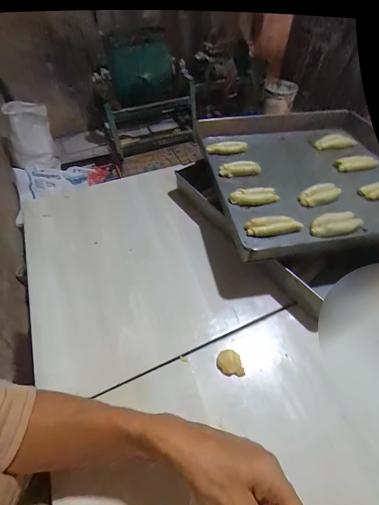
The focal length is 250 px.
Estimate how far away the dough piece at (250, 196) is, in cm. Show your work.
Edge pixels: (228, 200), (279, 196)
True size ≈ 10.8 cm
Size in the image = √((279 - 228)² + (200 - 196)²) = 51 px
Distance from the camera = focal length × true size / size in the image = 250 × 10.8 / 51 = 52.9 cm
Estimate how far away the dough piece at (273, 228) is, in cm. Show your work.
Edge pixels: (244, 229), (301, 223)
True size ≈ 10.8 cm
Size in the image = √((301 - 244)² + (229 - 223)²) = 57 px
Distance from the camera = focal length × true size / size in the image = 250 × 10.8 / 57 = 47.4 cm
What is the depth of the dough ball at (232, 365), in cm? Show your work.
Edge pixels: (216, 363), (242, 363)
True size ≈ 4.0 cm
Size in the image = 242 - 216 = 26 px
Distance from the camera = focal length × true size / size in the image = 250 × 4.0 / 26 = 38.5 cm
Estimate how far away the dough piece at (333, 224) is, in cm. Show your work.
Edge pixels: (309, 227), (363, 222)
True size ≈ 10.4 cm
Size in the image = √((363 - 309)² + (227 - 222)²) = 54 px
Distance from the camera = focal length × true size / size in the image = 250 × 10.4 / 54 = 48.1 cm
